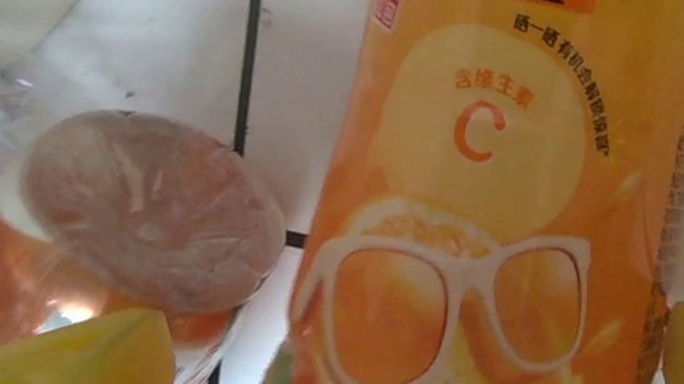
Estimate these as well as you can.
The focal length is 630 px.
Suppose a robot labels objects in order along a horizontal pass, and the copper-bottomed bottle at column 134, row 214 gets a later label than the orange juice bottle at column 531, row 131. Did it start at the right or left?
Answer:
Right
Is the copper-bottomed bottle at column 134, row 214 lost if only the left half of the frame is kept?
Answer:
No
